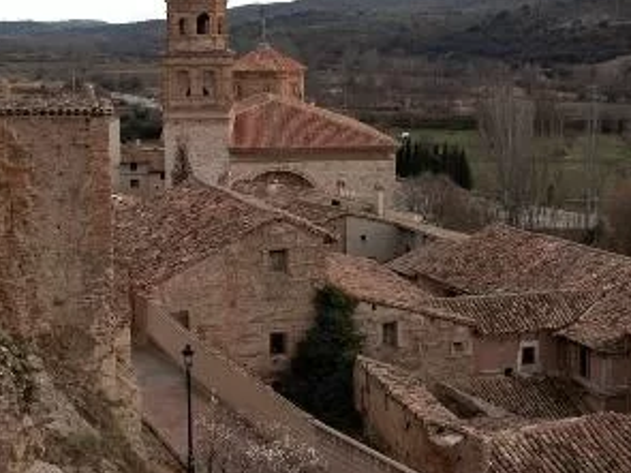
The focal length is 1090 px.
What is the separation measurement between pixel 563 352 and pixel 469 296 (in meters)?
2.56

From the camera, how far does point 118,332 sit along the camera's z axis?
50.5 ft

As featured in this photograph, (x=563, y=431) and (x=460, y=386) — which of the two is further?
(x=460, y=386)

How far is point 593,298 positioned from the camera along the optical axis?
2530 centimetres

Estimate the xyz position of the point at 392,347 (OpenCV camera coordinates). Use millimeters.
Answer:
(1643, 2349, 23237)

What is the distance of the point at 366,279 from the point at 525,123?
80.4 ft

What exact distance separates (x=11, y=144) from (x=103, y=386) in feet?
11.5

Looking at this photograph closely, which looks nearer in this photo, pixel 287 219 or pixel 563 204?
pixel 287 219

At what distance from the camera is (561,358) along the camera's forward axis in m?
24.6

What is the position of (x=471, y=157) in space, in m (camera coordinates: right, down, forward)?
(9.40, -4.77, 65.27)

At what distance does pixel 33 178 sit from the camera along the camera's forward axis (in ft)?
47.9

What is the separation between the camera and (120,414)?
606 inches

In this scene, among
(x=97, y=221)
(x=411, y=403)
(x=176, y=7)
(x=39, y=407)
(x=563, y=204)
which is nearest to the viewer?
(x=39, y=407)

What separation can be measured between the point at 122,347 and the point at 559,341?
12.2 m

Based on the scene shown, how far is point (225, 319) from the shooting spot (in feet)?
73.8

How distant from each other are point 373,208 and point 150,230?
15.8 metres

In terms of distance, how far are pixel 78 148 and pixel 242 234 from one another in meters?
8.04

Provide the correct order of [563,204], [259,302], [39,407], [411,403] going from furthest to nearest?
[563,204] > [259,302] > [411,403] > [39,407]

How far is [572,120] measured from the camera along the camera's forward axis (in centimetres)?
7562

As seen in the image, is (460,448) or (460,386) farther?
(460,386)

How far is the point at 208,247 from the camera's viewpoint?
2270 cm

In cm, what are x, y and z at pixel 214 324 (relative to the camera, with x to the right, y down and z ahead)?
(-205, 178, 2248)

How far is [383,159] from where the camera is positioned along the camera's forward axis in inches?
1651
